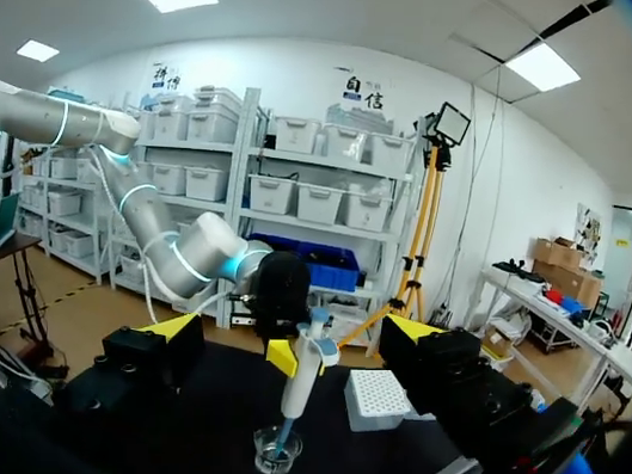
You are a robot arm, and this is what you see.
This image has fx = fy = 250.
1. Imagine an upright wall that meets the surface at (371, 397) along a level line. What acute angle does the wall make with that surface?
87°
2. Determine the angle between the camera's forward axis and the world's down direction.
79°
